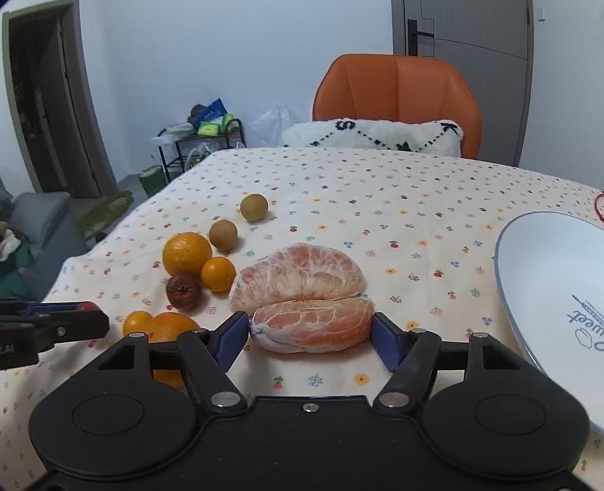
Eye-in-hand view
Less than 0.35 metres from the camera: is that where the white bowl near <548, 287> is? yes
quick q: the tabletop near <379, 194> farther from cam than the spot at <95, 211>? no
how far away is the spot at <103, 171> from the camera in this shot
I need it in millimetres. Relative to the camera, the spot at <103, 171> sits at a depth of 2186 millimetres.
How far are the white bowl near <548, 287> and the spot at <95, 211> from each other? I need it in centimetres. The white bowl near <548, 287> and the spot at <95, 211> are 285.9 centimetres apart.
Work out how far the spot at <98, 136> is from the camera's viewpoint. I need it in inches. The distance between the lens and the spot at <98, 136> is 79.3 inches.
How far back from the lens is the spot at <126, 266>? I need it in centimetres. The spot at <126, 266> lies at roughly 22.8 centimetres from the camera.
